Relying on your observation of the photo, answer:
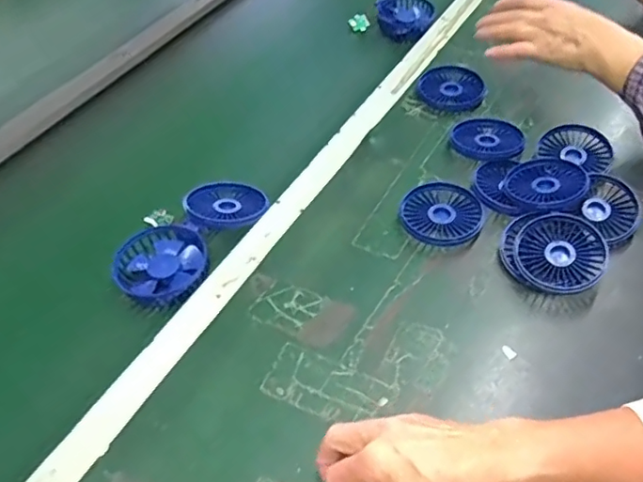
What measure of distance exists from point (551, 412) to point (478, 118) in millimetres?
366

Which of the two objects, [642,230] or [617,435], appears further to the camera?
[642,230]

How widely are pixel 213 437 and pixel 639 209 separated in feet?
1.55

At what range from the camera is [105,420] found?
49.4cm

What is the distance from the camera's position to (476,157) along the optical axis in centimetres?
62.5

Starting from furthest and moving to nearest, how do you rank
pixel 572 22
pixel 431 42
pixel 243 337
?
pixel 431 42, pixel 572 22, pixel 243 337

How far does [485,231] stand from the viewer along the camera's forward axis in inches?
22.26

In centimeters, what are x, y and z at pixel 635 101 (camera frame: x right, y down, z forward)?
(34.4, -15.3, 57.2)

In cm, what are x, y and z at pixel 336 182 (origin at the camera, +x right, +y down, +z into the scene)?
(1.9, -6.4, 63.1)

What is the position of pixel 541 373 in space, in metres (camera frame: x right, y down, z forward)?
(0.196, 0.118, 0.470)

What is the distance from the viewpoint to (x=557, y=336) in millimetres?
492

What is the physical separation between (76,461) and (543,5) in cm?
64.7

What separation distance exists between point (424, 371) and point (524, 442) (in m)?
0.14

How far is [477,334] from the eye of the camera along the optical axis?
1.626 ft

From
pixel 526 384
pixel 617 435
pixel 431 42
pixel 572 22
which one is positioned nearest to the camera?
pixel 617 435

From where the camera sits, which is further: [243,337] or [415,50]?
[415,50]

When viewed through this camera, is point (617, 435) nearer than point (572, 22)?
Yes

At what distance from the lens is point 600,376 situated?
1.535 feet

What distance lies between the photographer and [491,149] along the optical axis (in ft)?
2.05

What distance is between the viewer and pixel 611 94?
23.82 inches

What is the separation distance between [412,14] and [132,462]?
2.353 feet

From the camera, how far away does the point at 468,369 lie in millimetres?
477

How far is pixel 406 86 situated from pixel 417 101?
0.04 meters
